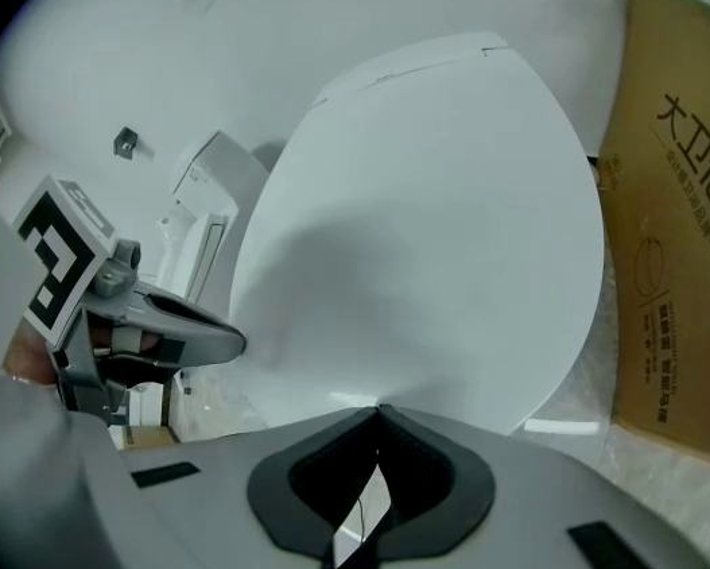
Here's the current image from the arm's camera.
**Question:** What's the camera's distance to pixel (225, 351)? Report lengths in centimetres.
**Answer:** 15.2

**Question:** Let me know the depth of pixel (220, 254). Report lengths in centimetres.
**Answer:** 64.3

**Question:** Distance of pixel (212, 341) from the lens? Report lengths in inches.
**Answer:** 5.5

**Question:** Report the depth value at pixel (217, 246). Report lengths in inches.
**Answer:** 25.2

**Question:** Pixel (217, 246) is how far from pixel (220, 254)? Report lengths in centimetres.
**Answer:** 2.9

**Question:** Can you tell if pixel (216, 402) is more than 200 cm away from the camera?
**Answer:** no

